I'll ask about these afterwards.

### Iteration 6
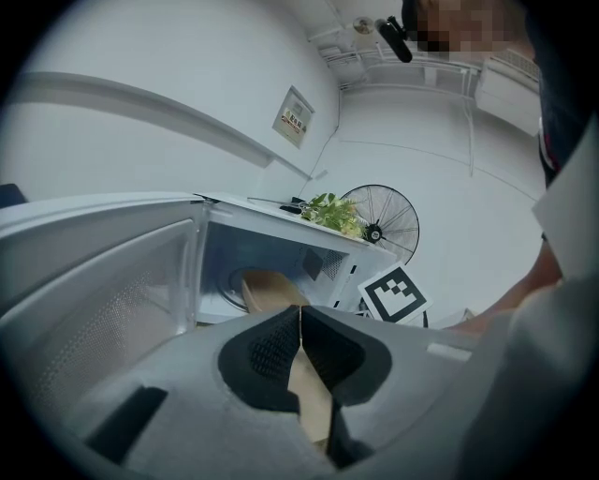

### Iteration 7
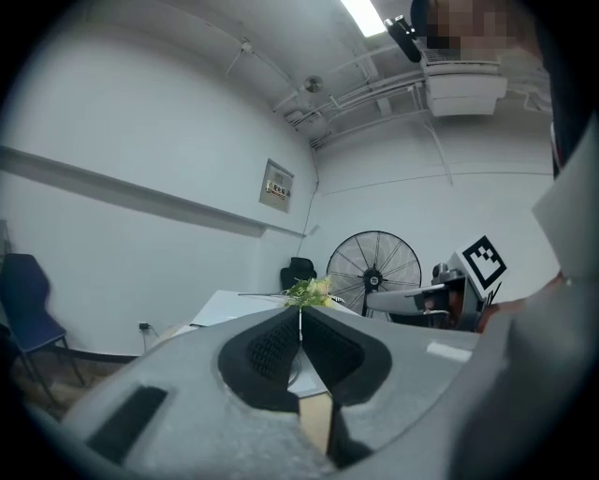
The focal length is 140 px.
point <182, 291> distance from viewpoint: 0.98 m.
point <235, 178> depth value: 1.22 m.
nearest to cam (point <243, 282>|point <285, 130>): Point <243, 282>.
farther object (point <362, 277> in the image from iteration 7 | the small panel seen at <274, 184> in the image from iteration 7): The small panel seen at <274, 184> in the image from iteration 7.
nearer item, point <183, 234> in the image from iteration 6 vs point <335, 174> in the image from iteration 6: Point <183, 234> in the image from iteration 6.
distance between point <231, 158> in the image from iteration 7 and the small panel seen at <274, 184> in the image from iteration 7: 0.59 m.
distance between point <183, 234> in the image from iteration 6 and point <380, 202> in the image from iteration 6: 1.26 m.
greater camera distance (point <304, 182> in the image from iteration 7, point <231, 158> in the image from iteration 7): Point <304, 182> in the image from iteration 7.
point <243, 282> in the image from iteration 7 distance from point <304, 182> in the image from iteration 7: 1.57 m.
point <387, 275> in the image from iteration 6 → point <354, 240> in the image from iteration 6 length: 0.15 m.
